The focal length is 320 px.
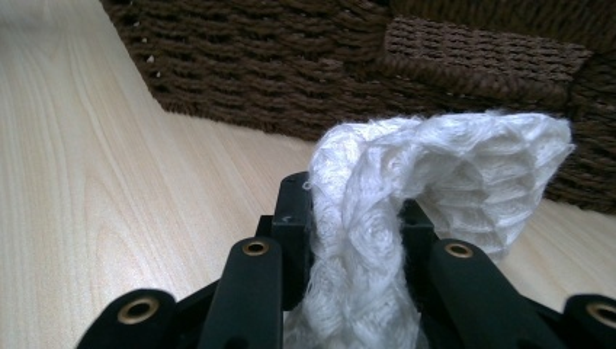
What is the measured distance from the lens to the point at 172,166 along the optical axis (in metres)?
0.194

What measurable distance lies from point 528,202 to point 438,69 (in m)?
0.075

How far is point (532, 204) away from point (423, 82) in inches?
3.04

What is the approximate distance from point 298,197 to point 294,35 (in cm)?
9.6

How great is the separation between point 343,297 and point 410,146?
0.129ft

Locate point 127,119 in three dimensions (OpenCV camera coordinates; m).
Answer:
(-0.125, -0.038, 0.217)

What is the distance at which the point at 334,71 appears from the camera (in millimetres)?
160

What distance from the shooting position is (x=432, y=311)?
0.067m

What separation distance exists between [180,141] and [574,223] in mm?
239

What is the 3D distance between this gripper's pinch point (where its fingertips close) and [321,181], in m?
0.025

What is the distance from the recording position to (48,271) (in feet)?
0.505

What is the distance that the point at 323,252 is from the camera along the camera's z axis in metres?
0.081

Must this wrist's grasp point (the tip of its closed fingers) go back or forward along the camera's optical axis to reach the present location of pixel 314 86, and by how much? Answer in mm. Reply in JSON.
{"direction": "forward", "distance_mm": 59}

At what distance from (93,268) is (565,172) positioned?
0.810 ft

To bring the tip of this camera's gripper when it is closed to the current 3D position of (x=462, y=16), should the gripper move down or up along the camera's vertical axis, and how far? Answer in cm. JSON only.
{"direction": "up", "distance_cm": 6.6}

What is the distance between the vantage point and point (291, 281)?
0.078 metres

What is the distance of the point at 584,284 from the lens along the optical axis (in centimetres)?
15.5

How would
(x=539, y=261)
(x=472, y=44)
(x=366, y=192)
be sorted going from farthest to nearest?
(x=472, y=44)
(x=539, y=261)
(x=366, y=192)

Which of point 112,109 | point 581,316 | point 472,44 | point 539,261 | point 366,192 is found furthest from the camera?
point 472,44

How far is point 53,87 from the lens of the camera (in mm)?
235

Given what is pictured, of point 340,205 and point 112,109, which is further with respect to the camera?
point 112,109

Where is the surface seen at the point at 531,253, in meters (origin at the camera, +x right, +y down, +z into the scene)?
(0.117, 0.041, 0.164)

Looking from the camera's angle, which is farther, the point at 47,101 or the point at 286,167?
the point at 47,101

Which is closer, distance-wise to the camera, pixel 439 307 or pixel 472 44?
pixel 439 307

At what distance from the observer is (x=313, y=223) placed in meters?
0.085

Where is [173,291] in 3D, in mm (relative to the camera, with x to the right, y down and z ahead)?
(-63, 55, 149)

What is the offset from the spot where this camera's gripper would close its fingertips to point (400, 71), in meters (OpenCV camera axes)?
(0.035, -0.055, 0.036)
